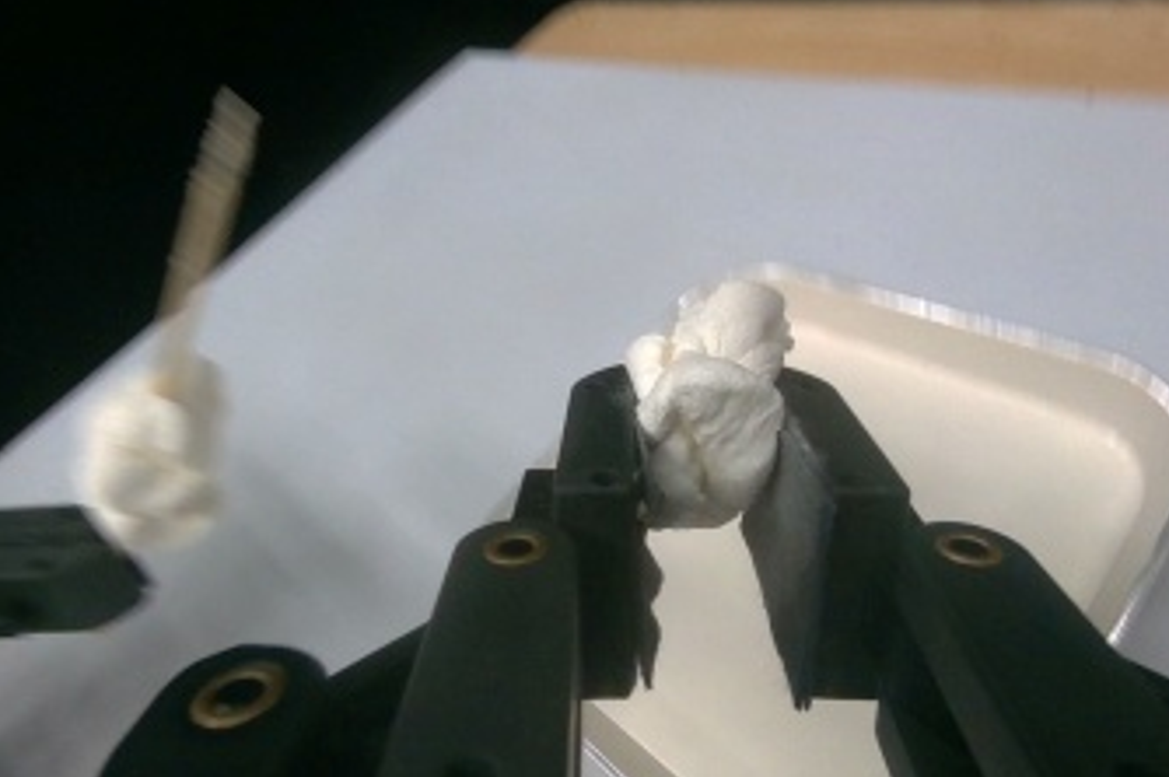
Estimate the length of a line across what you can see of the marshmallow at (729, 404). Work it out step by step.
Physical size: about 1.8 cm
Endpoints: (638, 404), (782, 404)
Size in the image = 782 - 638 = 144 px
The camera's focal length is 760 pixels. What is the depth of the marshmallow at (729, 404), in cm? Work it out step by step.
Depth = focal length * physical size / size in the image = 760 * 1.8 / 144 = 9.5 cm
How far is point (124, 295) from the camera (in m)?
0.850
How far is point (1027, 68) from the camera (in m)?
0.325
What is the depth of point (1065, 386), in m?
0.195
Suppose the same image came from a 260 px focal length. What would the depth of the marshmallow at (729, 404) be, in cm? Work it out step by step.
Depth = focal length * physical size / size in the image = 260 * 1.8 / 144 = 3.2 cm
